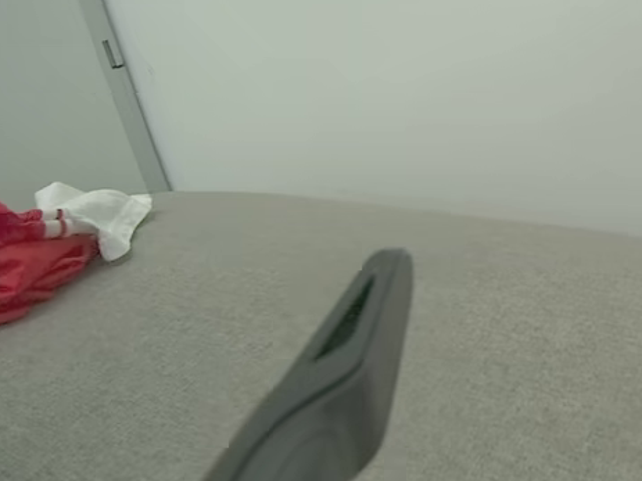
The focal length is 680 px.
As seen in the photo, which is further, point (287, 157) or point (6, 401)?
point (287, 157)

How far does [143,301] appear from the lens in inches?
19.72

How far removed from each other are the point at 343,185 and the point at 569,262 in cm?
45.9

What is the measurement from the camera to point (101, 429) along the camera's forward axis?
1.243 ft

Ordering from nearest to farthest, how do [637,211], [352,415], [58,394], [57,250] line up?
[352,415], [58,394], [57,250], [637,211]

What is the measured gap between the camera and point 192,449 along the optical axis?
34.5 centimetres

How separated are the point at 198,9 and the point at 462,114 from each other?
371 mm

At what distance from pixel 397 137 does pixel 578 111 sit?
0.224m

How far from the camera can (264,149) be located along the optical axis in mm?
924

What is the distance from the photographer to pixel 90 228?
55.9 cm

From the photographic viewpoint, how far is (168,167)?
1077mm

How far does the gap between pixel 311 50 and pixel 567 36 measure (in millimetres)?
314

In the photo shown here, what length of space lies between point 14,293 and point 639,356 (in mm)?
392

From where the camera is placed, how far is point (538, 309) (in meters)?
0.378

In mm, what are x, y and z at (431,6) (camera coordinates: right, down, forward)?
(107, -233, 671)

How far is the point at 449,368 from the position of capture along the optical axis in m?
0.346

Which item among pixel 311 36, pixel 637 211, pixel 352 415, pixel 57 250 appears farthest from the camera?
pixel 311 36

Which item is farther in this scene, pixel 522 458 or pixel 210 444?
pixel 210 444

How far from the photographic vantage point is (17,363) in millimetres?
464

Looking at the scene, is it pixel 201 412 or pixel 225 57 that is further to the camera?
pixel 225 57

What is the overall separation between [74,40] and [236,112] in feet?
0.710

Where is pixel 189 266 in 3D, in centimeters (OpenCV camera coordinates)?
(-8.9, 1.9, 54.0)

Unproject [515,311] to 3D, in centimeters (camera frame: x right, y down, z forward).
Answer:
(10.9, 4.1, 38.1)
